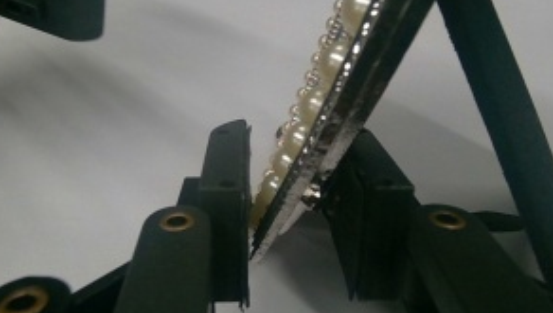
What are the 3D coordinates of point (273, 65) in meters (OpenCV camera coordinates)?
(-0.002, -0.054, 0.241)

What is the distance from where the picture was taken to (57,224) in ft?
0.605

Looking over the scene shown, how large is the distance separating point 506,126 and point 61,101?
0.235 meters

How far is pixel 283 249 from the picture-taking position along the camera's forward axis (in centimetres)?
16.8

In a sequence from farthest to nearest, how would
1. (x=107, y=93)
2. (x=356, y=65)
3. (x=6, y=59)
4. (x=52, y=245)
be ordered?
(x=6, y=59) → (x=107, y=93) → (x=52, y=245) → (x=356, y=65)

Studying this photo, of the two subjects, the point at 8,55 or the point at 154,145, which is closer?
the point at 154,145

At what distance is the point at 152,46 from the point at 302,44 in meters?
0.100

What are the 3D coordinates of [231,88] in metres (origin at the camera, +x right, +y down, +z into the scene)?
(-0.026, -0.039, 0.232)

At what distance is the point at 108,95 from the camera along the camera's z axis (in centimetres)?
23.9

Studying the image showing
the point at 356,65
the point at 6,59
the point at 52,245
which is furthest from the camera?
the point at 6,59

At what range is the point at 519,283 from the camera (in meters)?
0.057

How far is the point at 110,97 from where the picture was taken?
238 millimetres

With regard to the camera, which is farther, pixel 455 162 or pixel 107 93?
pixel 107 93

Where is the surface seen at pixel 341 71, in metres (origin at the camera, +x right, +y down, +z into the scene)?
(0.010, -0.014, 0.066)

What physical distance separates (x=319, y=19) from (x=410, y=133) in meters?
0.109

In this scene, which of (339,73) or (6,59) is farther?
(6,59)

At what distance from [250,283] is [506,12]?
0.727ft

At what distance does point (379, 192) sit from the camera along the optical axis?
7.4cm

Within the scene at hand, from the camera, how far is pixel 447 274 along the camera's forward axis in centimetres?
5.8

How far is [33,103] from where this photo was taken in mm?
242

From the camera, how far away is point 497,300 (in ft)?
0.176

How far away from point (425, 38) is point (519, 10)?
0.063 m
